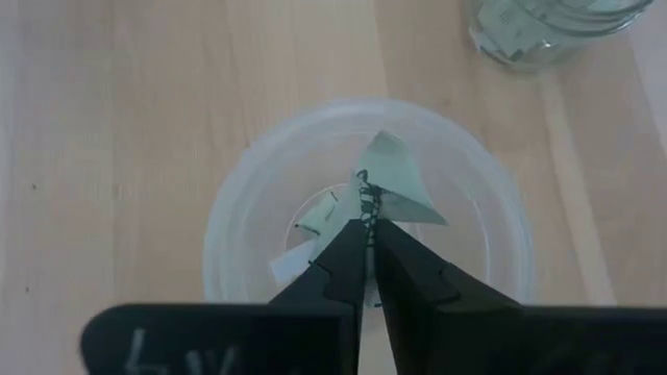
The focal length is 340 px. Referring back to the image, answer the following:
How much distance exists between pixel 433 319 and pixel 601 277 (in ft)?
0.506

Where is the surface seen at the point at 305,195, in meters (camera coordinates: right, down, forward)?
(-0.012, 0.003, 0.154)

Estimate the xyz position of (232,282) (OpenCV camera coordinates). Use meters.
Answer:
(-0.033, 0.031, 0.111)

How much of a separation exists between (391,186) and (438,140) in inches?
1.14

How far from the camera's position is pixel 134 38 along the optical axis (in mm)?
172

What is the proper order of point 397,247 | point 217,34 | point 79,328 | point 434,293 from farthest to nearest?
point 217,34, point 79,328, point 397,247, point 434,293

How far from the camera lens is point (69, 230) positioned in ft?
0.504

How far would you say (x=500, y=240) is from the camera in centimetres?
11.7

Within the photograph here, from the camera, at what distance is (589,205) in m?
0.169

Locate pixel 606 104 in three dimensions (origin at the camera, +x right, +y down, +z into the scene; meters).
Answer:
(0.147, -0.045, 0.179)

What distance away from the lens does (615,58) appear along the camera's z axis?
18.4 cm

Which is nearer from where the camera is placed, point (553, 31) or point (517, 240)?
point (517, 240)

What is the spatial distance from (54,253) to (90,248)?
0.051ft

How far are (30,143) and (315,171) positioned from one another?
138mm

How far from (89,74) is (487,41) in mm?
205

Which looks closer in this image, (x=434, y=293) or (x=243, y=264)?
(x=434, y=293)

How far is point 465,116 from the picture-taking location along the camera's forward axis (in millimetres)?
174

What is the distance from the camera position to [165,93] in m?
0.168

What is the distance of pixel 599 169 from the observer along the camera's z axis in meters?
0.172

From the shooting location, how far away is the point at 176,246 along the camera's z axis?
0.155m

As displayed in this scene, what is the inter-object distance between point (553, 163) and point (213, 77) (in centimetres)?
17.9

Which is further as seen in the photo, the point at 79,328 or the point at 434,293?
the point at 79,328

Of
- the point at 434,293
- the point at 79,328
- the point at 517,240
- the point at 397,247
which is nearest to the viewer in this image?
the point at 434,293
